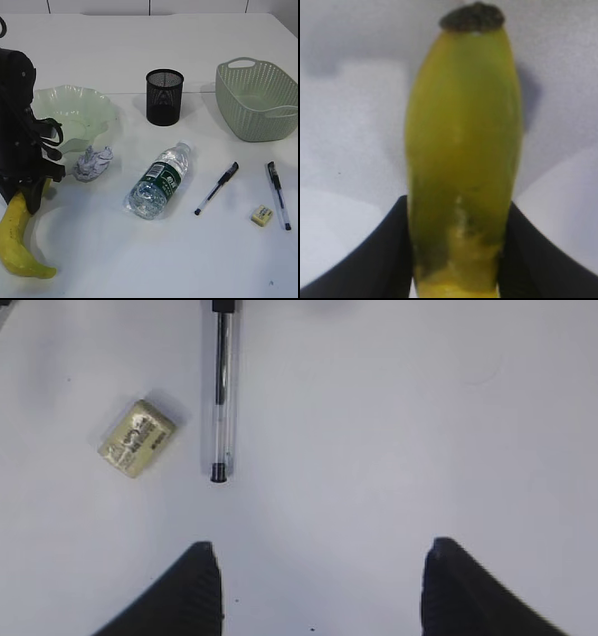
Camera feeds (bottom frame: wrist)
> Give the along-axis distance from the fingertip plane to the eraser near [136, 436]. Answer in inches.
around 5.6 in
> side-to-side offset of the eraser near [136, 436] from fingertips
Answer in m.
left: 0.084 m
